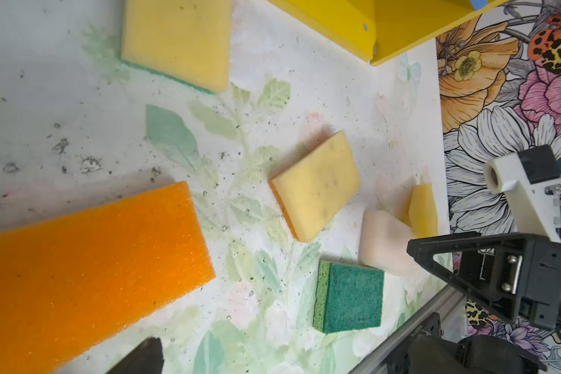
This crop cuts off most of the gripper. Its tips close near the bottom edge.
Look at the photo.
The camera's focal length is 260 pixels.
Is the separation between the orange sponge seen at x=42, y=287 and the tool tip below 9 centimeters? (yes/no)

No

